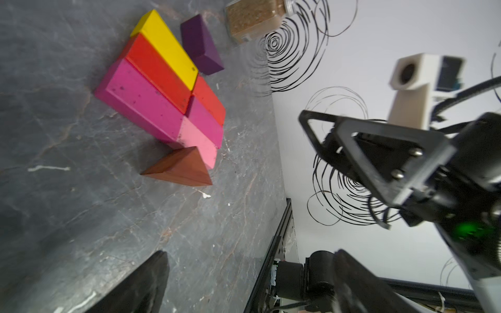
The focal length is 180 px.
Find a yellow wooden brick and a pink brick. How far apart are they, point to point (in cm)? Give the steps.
Yellow wooden brick: at (152, 26), depth ~ 14.5 cm
Pink brick: at (126, 91), depth ~ 12.0 cm
Gap in the image plane ~ 6.0 cm
Depth gap = 14.5 - 12.0 = 2.5 cm
Distance = sqrt(gap in the image plane**2 + depth gap**2) = sqrt(6.0**2 + 2.5**2) = 6.5 cm
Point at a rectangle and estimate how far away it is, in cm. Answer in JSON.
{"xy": [139, 52], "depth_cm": 13.3}
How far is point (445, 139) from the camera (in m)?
0.137
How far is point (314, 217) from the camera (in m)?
0.642
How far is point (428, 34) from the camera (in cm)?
45.3
